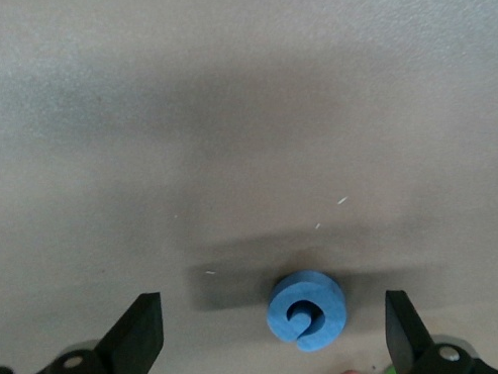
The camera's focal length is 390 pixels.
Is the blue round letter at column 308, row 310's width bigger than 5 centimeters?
nope
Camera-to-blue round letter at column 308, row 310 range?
15.6 centimeters
